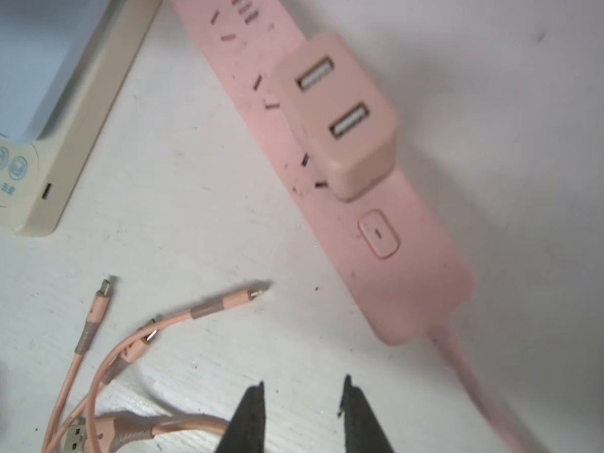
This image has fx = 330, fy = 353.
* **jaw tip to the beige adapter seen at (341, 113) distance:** 8.0 cm.
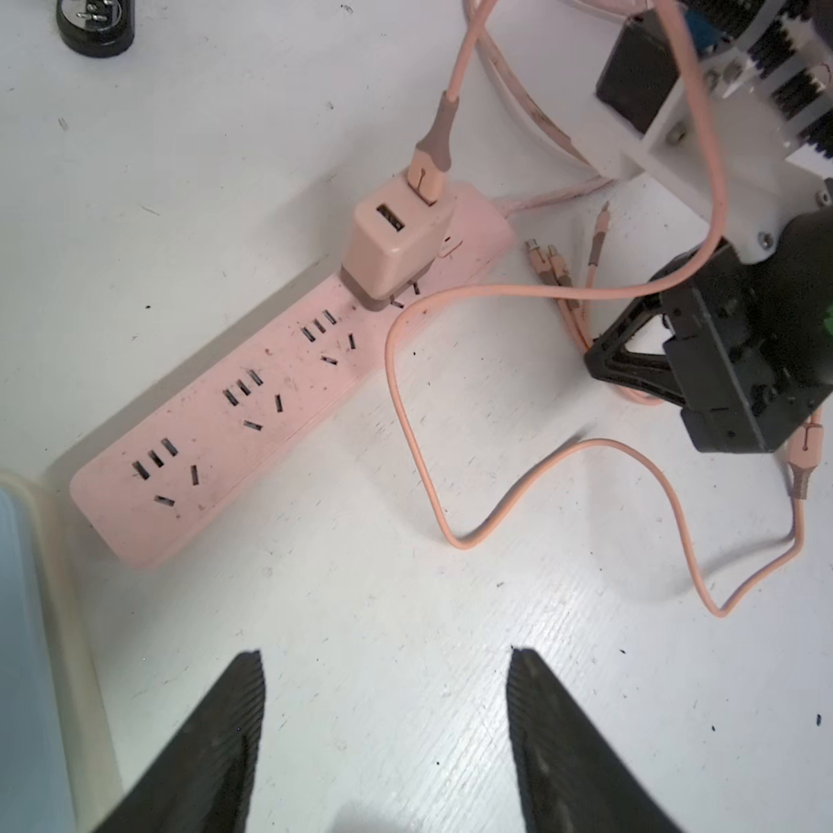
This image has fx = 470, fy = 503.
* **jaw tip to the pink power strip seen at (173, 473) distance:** 12.3 cm.
